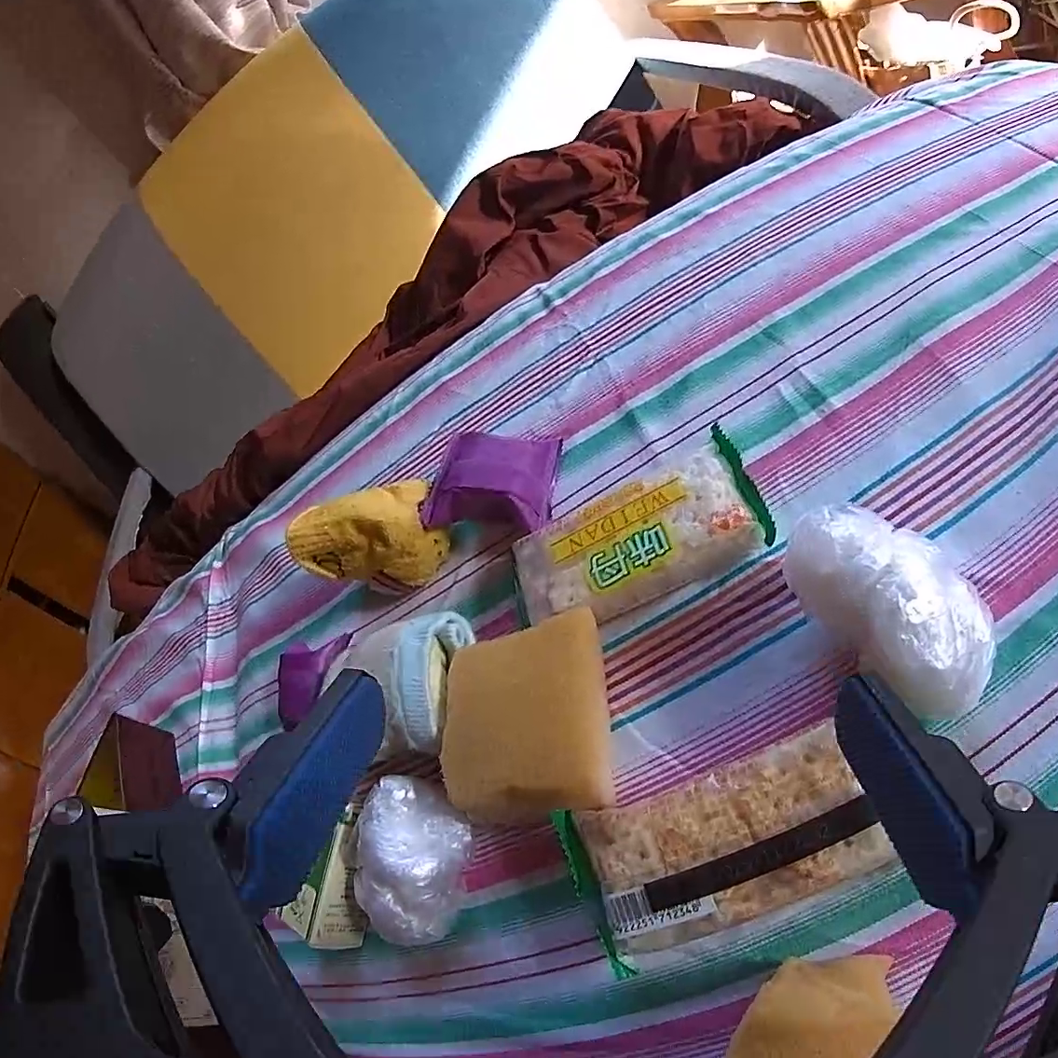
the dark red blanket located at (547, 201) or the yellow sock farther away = the dark red blanket
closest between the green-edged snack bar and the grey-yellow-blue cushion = the green-edged snack bar
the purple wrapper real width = 0.056 meters
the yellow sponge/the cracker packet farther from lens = the yellow sponge
